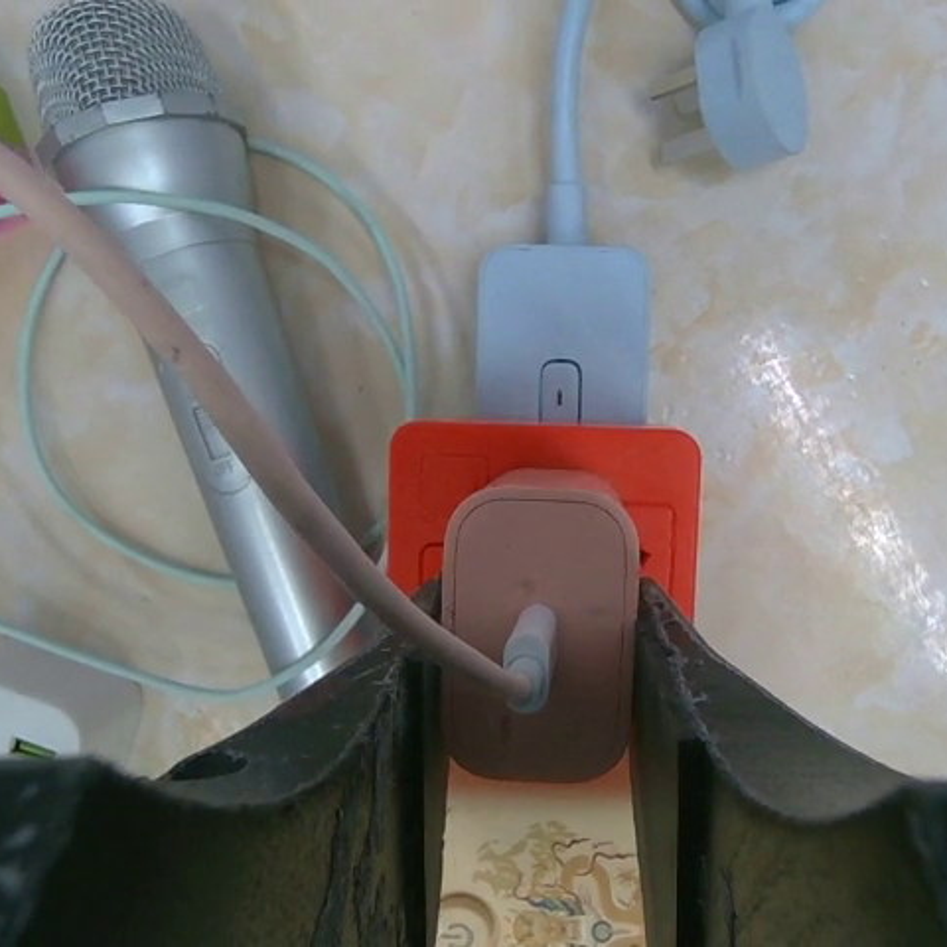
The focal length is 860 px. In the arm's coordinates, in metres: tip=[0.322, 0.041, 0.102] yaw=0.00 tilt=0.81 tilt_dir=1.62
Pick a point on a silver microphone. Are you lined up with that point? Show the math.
Silver microphone: at (145, 137)
Going straight down, the gripper lands at: (543, 596)
Error right in the image ≈ -0.098 m
Error up in the image ≈ 0.097 m
Image right, in the arm's axes = (cos(yaw), sin(yaw)) = (cos(0.00), sin(0.00)) = (1.000, 0.000)
Image up, in the arm's axes = (-sin(yaw), cos(yaw)) = (0.000, 1.000)
Move = error right × image right + error up × image up = -0.098 × (1.000, 0.000) + 0.097 × (0.000, 1.000) = (-0.098, 0.097) m
Target = tip + move = (0.322, 0.041) + (-0.098, 0.097) = (0.224, 0.138) m
Distance to move = √((-0.098)² + 0.097²) = 0.138 m
Lined up (within 0.02 m)? 0.138 ≥ 0.02, so no
